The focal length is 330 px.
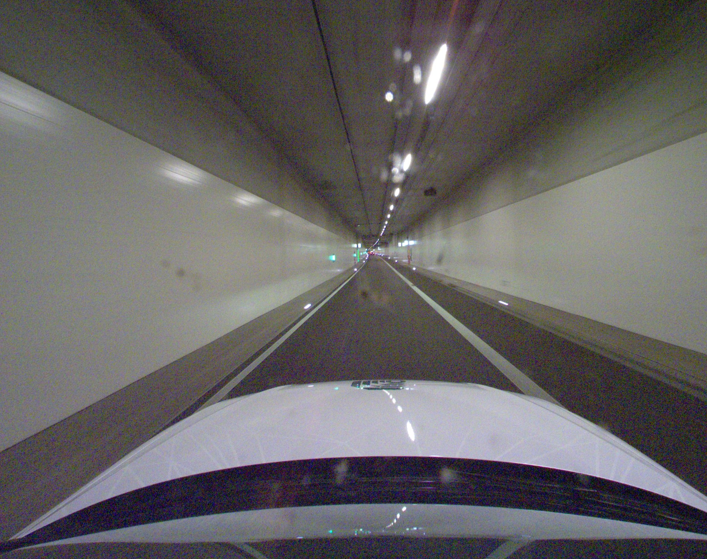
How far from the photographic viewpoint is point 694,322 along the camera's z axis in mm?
4557

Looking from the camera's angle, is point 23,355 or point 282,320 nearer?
point 23,355

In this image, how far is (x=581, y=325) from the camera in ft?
20.4

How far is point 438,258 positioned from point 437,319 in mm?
17168

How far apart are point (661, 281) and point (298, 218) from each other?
10.8 m

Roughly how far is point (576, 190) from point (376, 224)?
112ft

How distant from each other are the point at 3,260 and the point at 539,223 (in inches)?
394

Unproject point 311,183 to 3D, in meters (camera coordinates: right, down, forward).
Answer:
(-1.96, -4.49, 15.67)

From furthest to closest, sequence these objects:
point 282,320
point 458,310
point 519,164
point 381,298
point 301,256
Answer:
point 301,256 > point 381,298 > point 519,164 > point 458,310 > point 282,320

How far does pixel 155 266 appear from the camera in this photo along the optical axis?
4.69m

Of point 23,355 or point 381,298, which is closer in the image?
point 23,355

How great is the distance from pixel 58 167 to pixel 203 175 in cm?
275

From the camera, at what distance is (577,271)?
726cm

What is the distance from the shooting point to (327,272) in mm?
19769

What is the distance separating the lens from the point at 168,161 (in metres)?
4.97

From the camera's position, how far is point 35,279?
3.11 m

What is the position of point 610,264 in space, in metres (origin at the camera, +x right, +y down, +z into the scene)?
(5.00, -0.28, 6.17)

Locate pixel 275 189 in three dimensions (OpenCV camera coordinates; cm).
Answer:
(-234, -268, 1004)

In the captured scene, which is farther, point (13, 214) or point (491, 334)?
point (491, 334)

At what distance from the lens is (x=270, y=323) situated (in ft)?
24.9

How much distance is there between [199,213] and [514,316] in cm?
686

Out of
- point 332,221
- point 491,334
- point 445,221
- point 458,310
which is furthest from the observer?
point 332,221

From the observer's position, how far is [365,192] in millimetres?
18546
